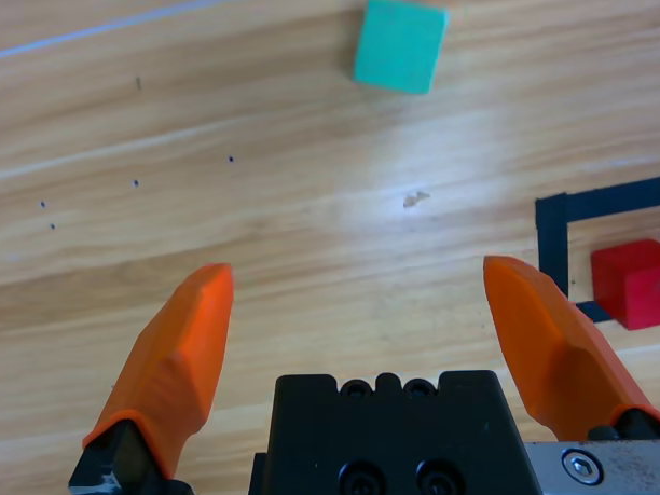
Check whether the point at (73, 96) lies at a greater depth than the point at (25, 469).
No.
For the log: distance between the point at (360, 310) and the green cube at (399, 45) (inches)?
7.0 inches.
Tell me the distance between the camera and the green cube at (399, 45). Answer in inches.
8.3 inches.
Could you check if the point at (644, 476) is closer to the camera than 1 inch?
No.
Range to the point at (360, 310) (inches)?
12.2 inches.
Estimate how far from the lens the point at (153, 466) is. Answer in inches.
3.2 inches.
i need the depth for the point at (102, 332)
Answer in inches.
12.8 inches.
